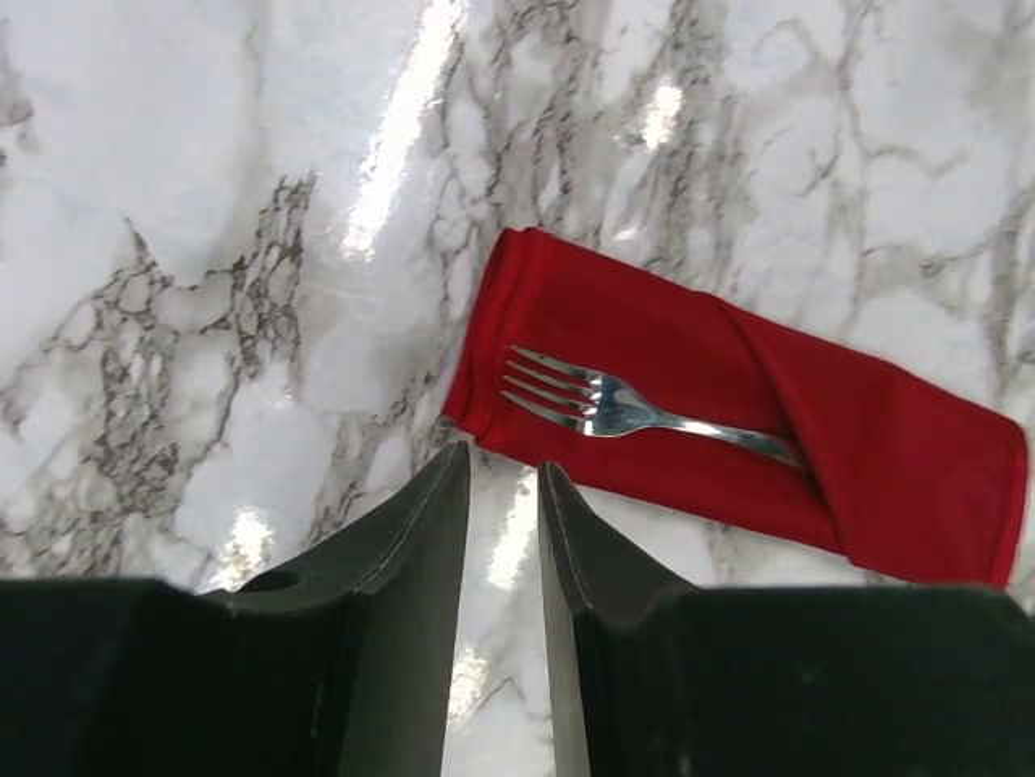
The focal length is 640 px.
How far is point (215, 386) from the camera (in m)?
0.205
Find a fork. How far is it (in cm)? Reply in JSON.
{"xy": [599, 405], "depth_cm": 22.3}
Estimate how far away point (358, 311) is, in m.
0.215
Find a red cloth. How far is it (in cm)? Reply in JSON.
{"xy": [911, 492], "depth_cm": 25.6}
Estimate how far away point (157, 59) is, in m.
0.195
